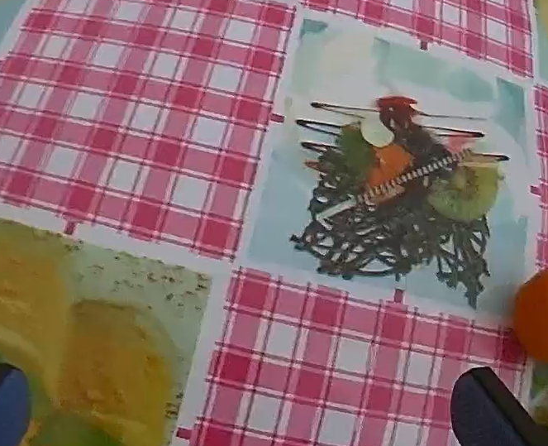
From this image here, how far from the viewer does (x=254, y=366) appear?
0.17m

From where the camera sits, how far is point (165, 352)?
0.542ft

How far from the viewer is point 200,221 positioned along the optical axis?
0.18 m

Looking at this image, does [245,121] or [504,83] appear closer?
[245,121]

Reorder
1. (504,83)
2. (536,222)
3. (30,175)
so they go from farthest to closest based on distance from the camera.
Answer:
(504,83)
(536,222)
(30,175)

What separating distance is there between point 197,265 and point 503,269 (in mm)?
121

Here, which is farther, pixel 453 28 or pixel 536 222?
pixel 453 28

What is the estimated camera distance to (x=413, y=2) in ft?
0.74

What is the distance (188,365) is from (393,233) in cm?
8.9

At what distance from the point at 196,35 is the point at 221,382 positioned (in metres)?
0.14

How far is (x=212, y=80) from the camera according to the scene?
0.20 m

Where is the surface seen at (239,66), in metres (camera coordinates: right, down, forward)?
(-0.014, -0.065, 0.204)

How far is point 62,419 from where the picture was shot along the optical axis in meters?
0.15

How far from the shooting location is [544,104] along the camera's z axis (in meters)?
0.22

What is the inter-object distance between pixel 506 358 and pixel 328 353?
0.07m

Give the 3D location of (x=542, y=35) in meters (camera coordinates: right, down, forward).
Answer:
(0.146, -0.099, 0.232)

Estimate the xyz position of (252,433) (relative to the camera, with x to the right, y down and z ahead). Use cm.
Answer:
(-0.6, 7.0, 16.0)

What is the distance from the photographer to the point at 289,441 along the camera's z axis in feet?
0.53

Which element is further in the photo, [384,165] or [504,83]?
[504,83]

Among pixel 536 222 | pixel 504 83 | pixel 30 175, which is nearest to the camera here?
pixel 30 175

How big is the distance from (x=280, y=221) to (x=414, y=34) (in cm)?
11.4

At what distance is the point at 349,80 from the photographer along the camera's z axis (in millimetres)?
208
